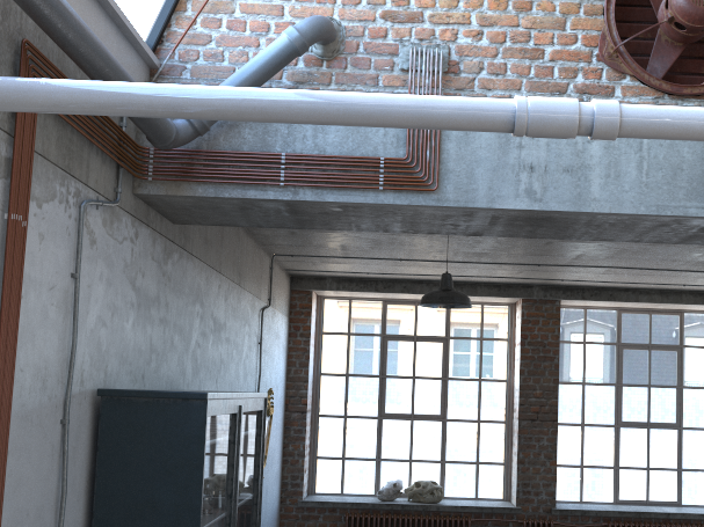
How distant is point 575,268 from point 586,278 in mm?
1063

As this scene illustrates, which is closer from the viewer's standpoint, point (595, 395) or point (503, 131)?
point (503, 131)

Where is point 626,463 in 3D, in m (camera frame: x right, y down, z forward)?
(3.99, 2.92, 14.62)

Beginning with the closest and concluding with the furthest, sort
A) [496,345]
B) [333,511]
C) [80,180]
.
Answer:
[80,180]
[333,511]
[496,345]

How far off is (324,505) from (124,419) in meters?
8.91

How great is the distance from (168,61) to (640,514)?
33.0ft

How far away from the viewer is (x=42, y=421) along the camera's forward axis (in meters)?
4.73

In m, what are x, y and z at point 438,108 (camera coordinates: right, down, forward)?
(0.24, -0.42, 2.79)

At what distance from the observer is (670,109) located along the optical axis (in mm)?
2774

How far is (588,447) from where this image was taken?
48.2ft

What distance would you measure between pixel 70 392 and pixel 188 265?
274 cm

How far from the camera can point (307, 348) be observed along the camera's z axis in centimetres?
1429

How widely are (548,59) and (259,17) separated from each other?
1.76m

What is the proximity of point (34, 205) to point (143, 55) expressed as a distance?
5.82 feet

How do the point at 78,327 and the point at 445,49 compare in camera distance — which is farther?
the point at 445,49

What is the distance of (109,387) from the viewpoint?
576cm

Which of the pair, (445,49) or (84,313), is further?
(445,49)

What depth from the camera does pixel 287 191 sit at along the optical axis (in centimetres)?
605

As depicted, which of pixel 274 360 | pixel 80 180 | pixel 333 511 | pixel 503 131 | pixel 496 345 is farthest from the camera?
pixel 496 345

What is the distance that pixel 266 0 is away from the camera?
6314 millimetres

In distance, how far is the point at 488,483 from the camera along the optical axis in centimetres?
1469

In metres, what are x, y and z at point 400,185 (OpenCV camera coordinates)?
(0.29, -0.45, 6.02)

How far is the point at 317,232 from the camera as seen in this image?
10.3 m
